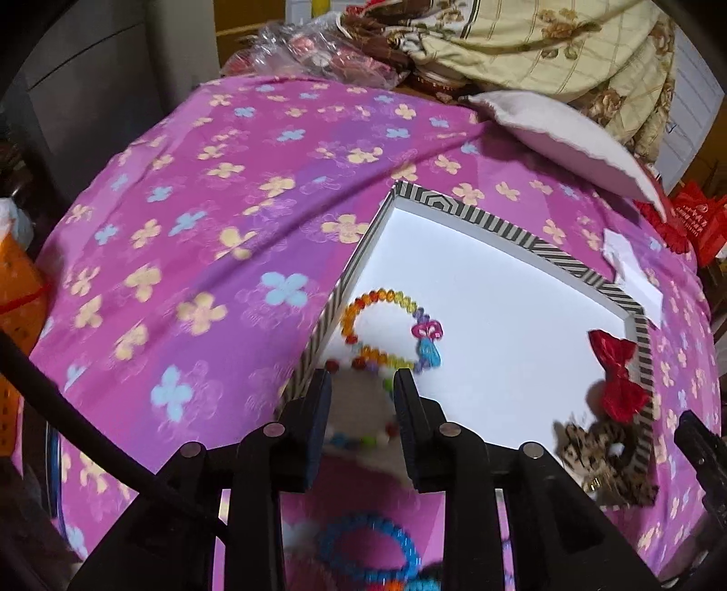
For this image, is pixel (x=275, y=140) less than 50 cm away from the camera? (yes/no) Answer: Yes.
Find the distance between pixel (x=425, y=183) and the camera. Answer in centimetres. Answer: 30.2 cm.
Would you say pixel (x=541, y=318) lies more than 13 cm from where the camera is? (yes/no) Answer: Yes.
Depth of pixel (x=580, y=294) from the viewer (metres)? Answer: 0.246 m.
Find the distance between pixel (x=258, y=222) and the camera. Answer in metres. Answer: 0.232 m.
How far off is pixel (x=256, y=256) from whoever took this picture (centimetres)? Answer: 22.7 cm.
